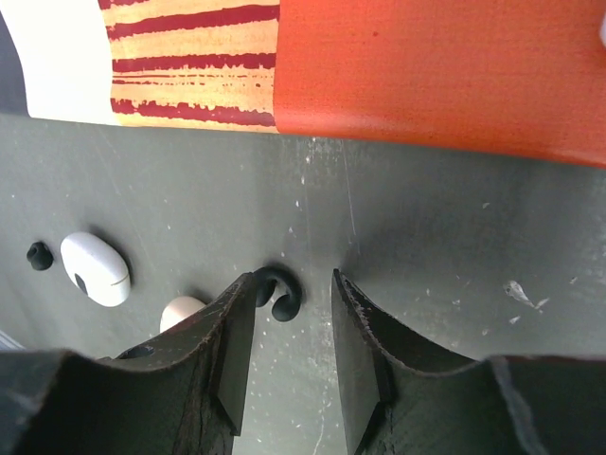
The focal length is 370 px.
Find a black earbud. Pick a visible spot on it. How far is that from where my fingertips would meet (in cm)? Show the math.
Where the fingertips would meet: pixel (293, 281), depth ~ 14.9 cm
Black earbud: pixel (39, 256), depth ~ 31.3 cm
Forward = object depth - fingertip depth = 31.3 - 14.9 = 16.4 cm
Right of the fingertips ~ -22.1 cm
Down from the fingertips ~ 0.2 cm
Total distance = sqrt(forward**2 + right**2 + down**2) = sqrt(16.4**2 + (-22.1)**2 + 0.2**2) = 27.5 cm
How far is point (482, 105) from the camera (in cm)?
9.2
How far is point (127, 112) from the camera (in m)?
0.160
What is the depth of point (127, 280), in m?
0.245
